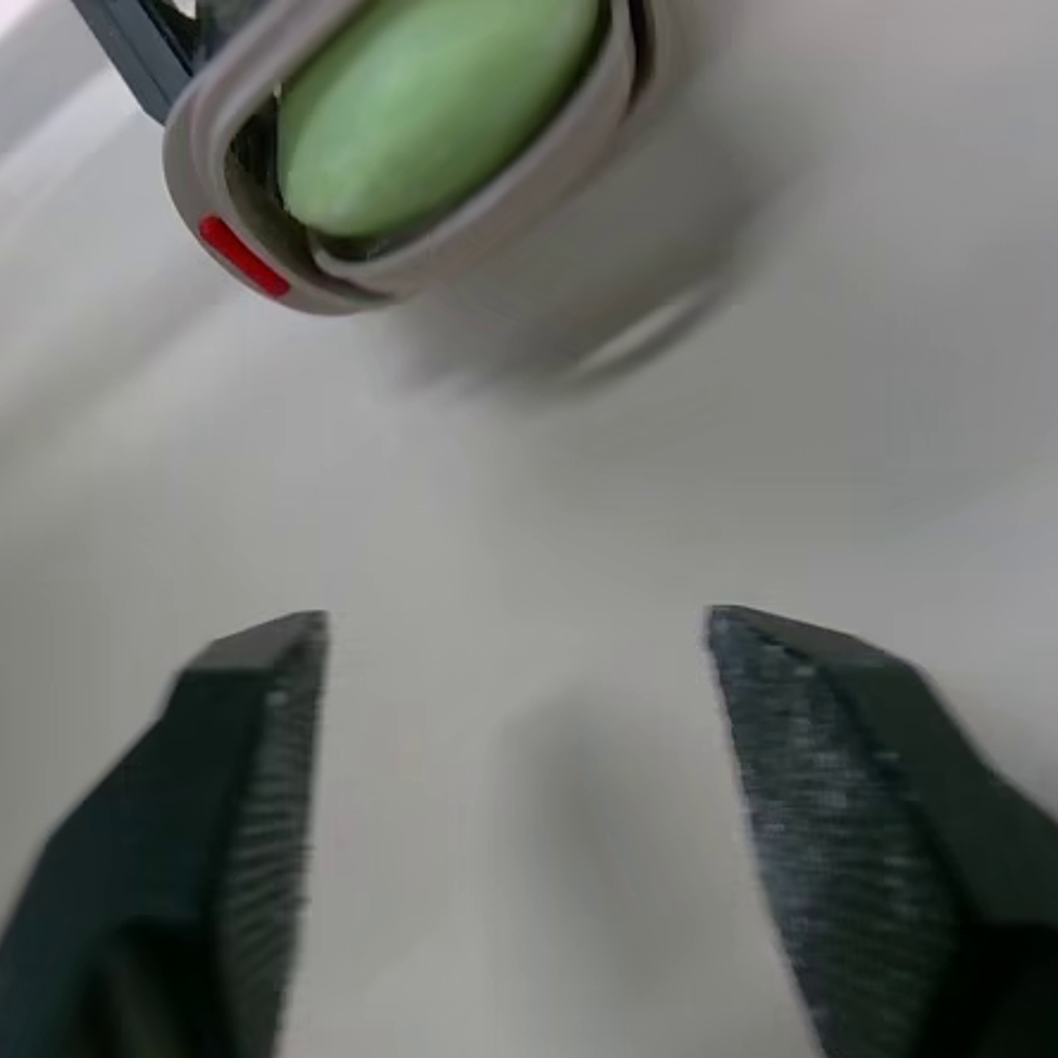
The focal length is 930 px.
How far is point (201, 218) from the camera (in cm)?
13.2
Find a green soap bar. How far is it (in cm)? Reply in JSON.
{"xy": [430, 94], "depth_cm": 11.7}
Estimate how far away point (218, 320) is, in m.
0.20
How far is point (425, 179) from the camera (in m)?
0.12
